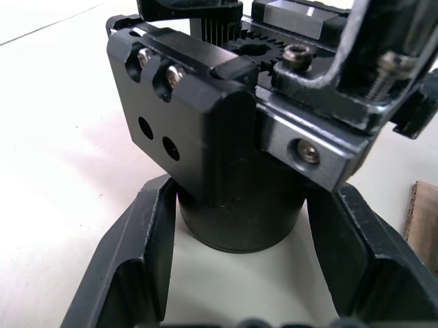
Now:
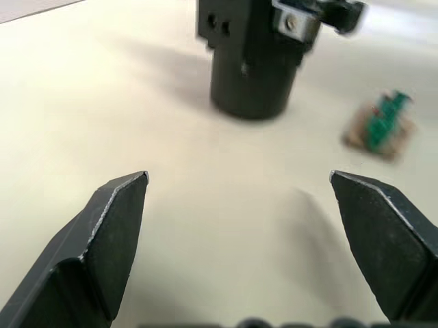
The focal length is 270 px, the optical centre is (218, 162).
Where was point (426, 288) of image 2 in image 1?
on the gripper
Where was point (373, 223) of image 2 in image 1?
on the gripper
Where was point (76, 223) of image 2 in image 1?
on the gripper
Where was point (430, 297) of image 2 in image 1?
on the gripper
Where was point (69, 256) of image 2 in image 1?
on the gripper
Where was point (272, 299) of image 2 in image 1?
out of view
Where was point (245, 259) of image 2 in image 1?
out of view
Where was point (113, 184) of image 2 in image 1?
on the gripper
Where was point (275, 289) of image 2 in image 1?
out of view
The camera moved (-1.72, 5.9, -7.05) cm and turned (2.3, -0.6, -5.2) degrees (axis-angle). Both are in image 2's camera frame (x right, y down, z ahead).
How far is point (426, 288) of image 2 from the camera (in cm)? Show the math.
In image 1: it moves with the camera, so can't triangulate
Depth by eye: about 5.8 cm
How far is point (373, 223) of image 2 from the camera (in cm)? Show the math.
In image 1: it moves with the camera, so can't triangulate
Depth by eye: about 7.5 cm
